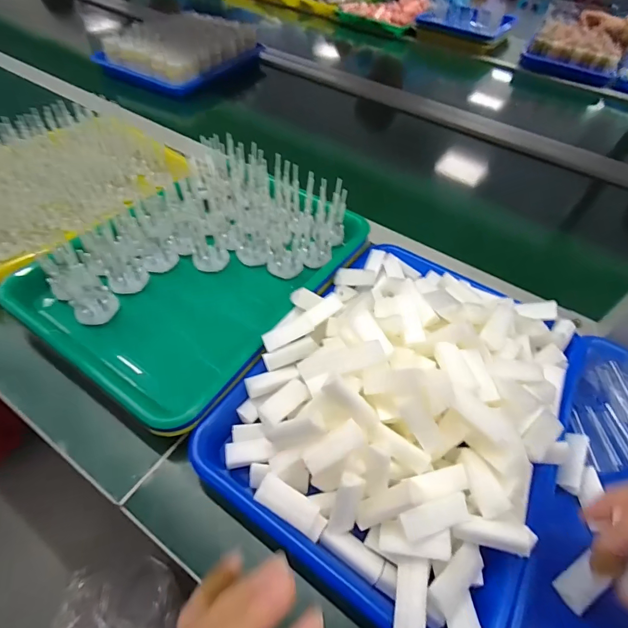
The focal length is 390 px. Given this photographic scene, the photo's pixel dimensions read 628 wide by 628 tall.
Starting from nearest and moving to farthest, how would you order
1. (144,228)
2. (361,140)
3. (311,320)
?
(311,320)
(144,228)
(361,140)

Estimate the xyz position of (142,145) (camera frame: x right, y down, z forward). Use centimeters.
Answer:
(-24.8, -24.4, 56.1)

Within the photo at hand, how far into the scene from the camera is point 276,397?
32.6 centimetres

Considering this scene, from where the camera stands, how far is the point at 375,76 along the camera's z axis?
1.494 m

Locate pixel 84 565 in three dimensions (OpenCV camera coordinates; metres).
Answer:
(-0.454, 0.497, 0.781)

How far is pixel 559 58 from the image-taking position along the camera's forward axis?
3.207 feet

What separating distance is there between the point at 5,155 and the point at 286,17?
109.9 cm

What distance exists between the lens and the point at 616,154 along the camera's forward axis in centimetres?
102.7

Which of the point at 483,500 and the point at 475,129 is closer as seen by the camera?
the point at 483,500

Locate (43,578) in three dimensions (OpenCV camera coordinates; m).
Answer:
(-0.835, 0.818, 1.222)

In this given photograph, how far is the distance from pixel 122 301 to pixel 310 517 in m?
0.277

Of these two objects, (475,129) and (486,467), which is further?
(475,129)

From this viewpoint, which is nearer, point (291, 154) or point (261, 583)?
point (261, 583)

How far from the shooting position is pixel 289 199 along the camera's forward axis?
0.467m

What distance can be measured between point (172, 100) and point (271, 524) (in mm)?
776

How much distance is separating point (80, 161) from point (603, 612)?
69.8 cm

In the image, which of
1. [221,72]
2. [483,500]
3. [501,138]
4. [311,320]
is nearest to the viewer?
[483,500]

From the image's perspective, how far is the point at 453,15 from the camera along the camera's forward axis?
3.491 feet

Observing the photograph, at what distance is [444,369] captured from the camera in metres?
0.325

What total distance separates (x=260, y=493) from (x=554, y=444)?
0.746ft

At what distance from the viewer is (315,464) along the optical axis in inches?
11.05

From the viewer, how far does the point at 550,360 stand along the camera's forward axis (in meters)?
0.355

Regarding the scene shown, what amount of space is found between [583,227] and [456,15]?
2.336 ft
